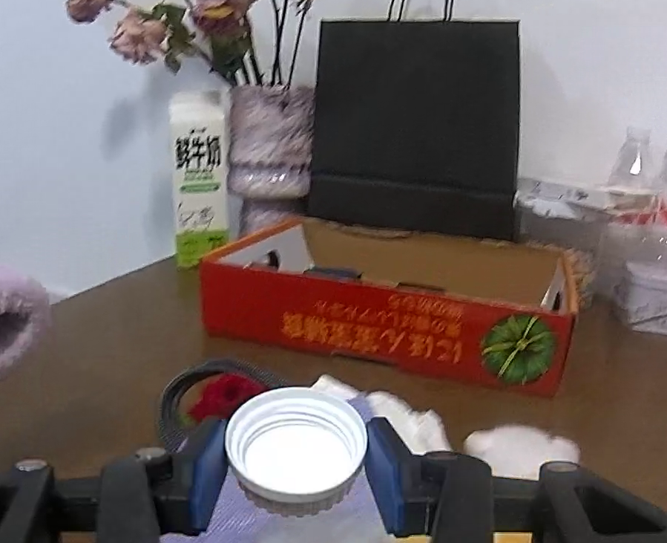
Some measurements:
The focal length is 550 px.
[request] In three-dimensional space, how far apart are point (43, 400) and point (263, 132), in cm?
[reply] About 43.4 centimeters
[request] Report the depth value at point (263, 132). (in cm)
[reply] About 68.2 centimeters
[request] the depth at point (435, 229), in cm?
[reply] About 64.3 centimeters
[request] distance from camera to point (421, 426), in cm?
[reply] About 32.6 centimeters
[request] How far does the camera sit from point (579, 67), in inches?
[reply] About 25.0 inches
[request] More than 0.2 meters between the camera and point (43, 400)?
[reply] Yep
